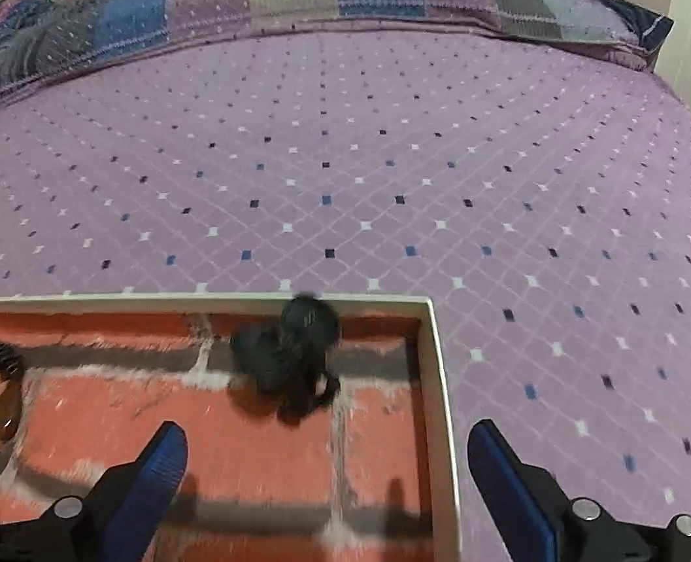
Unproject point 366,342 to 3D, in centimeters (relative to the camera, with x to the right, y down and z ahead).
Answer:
(1.1, 3.2, 21.3)

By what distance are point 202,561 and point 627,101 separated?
0.81 meters

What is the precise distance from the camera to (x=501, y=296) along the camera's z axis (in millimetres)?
238

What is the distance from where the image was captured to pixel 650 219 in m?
0.30

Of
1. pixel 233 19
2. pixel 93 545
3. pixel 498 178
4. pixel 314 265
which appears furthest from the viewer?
pixel 233 19

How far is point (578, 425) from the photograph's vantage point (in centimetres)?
18.1

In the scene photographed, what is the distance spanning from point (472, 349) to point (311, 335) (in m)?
0.10

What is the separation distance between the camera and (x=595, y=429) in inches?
7.02

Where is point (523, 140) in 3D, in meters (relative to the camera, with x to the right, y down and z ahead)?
(0.183, -0.147, 0.371)

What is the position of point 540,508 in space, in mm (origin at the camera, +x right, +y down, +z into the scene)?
(44, 48, 71)

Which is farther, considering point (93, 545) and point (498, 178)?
point (498, 178)

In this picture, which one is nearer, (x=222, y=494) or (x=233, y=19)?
(x=222, y=494)

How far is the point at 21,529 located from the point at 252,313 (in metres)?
0.15

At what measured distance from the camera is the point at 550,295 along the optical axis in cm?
23.9

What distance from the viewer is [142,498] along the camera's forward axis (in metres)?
0.08

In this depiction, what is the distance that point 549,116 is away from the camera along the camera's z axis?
42.4 cm

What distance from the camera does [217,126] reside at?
1.260ft

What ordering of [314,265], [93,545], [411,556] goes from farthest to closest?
[314,265]
[411,556]
[93,545]

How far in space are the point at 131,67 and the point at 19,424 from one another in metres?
0.68

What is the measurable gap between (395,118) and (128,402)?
347 millimetres

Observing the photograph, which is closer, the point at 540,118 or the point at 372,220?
the point at 372,220

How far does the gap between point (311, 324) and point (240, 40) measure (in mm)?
676

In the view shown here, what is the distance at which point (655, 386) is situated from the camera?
19.2 cm
